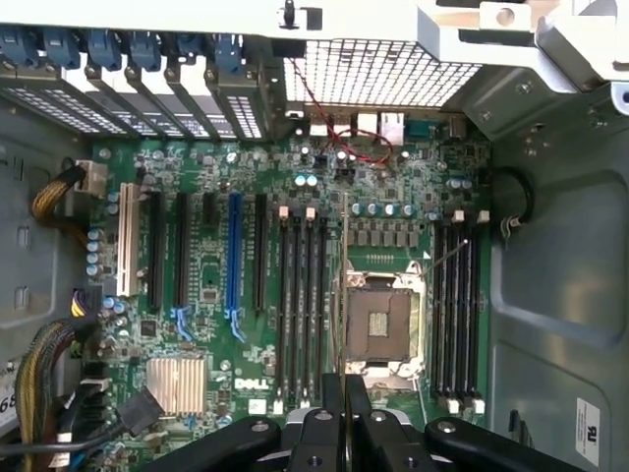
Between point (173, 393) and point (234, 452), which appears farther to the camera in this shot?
point (173, 393)

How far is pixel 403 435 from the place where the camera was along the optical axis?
0.093 metres

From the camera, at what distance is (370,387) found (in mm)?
300

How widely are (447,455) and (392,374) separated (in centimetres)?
22.9

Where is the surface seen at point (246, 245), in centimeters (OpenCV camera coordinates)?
(-5.4, 0.4, 31.1)

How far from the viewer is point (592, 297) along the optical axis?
207 millimetres

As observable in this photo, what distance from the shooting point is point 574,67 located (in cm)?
17.6

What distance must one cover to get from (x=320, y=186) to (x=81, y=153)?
0.191 m

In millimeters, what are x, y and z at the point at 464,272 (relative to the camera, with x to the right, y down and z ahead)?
(122, 26, 313)

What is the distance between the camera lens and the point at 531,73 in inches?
7.29

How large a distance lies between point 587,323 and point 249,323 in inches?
8.91

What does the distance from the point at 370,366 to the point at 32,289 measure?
0.248 meters

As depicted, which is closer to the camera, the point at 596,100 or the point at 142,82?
the point at 596,100

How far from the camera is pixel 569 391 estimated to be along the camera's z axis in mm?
223

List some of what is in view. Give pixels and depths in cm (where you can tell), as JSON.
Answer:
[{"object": "square silver CPU socket", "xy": [378, 320], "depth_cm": 31.2}, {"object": "ram", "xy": [345, 294]}]

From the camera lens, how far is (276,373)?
1.009ft

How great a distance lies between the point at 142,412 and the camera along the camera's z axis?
255mm

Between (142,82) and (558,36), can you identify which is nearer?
(558,36)
